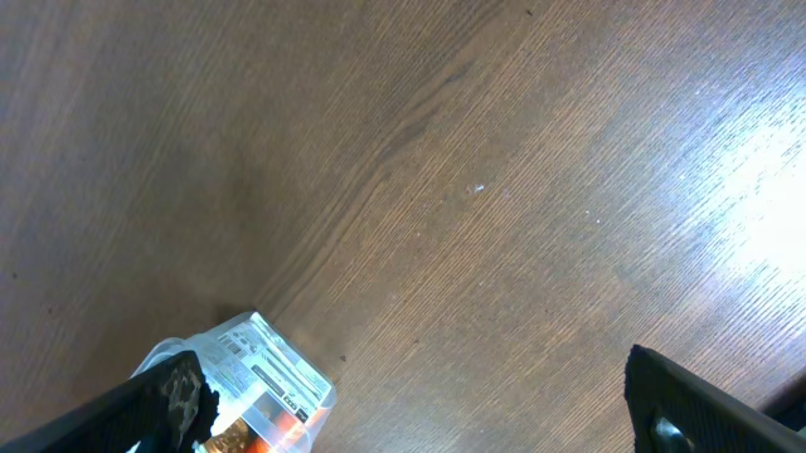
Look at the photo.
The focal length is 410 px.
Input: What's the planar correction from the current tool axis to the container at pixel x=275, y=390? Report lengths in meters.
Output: left: 0.092, down: 0.163
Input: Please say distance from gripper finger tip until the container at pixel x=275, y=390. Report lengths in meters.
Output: 0.238
